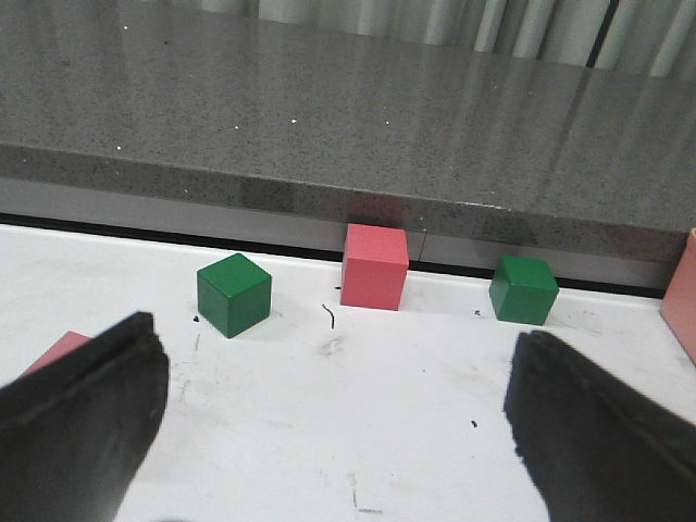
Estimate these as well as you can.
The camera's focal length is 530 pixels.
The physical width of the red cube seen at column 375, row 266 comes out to 6.1 cm.
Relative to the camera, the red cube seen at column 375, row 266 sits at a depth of 50.5 cm.
